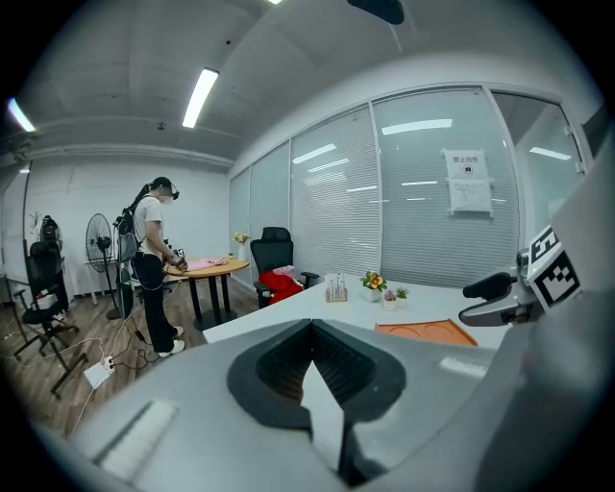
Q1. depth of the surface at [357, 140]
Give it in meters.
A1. 1.094 m

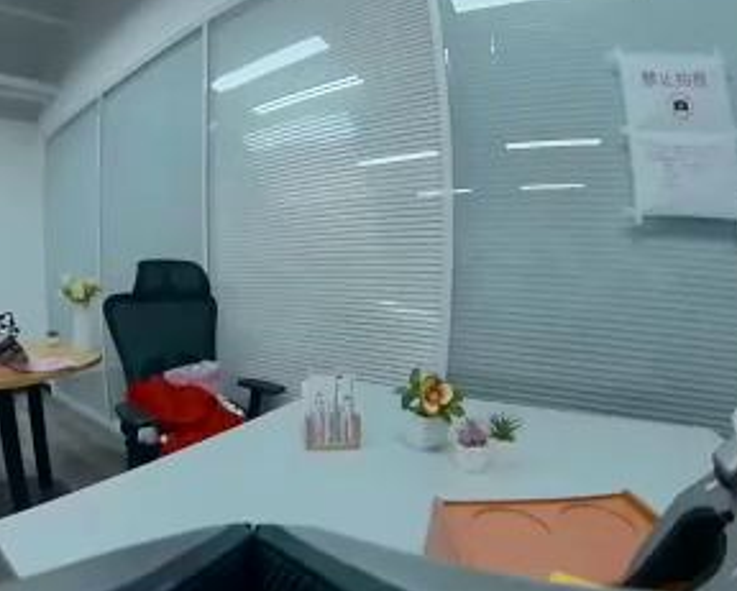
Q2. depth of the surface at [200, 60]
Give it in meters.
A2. 1.590 m

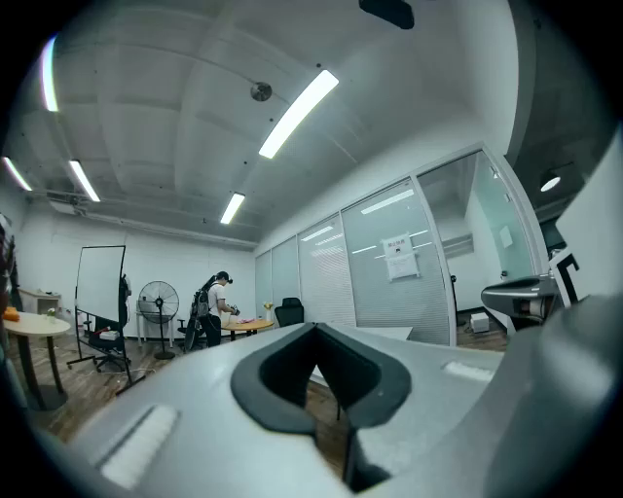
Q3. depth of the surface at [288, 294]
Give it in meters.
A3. 2.758 m

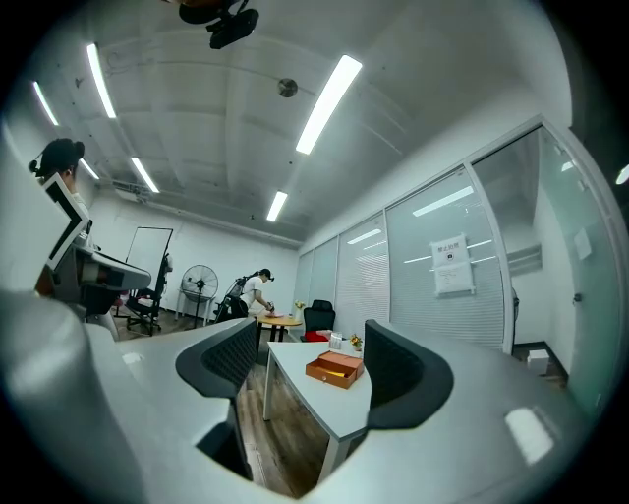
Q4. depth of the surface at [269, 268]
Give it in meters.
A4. 4.091 m

